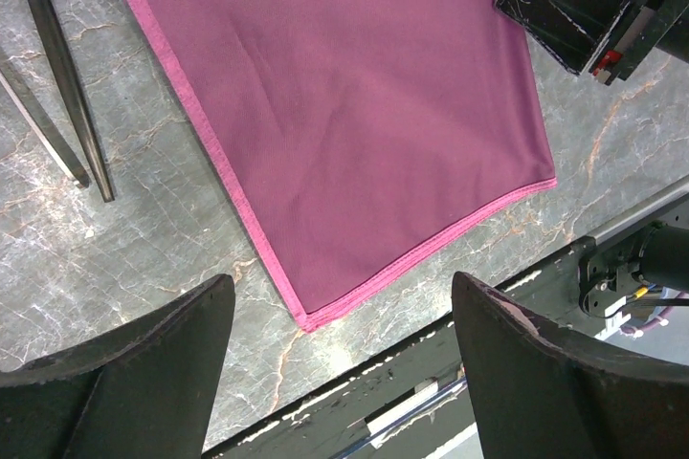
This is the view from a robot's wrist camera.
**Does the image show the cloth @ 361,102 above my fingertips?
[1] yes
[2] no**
1

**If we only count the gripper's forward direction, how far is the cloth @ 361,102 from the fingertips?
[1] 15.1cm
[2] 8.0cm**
1

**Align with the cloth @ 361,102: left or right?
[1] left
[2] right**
2

